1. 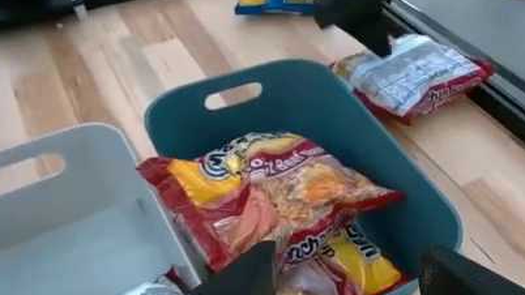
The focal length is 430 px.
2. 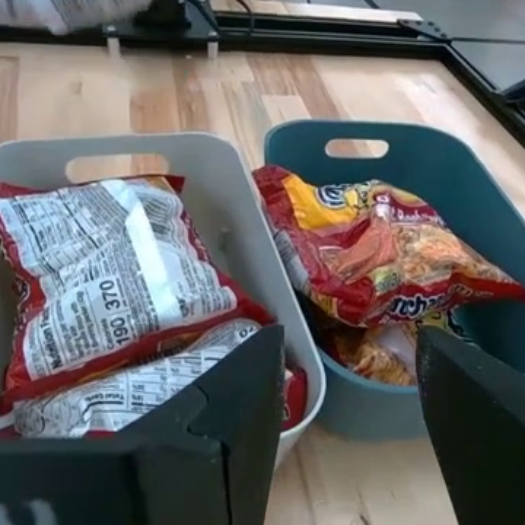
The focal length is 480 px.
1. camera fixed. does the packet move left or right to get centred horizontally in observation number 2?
Left
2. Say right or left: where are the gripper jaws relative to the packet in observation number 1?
Left
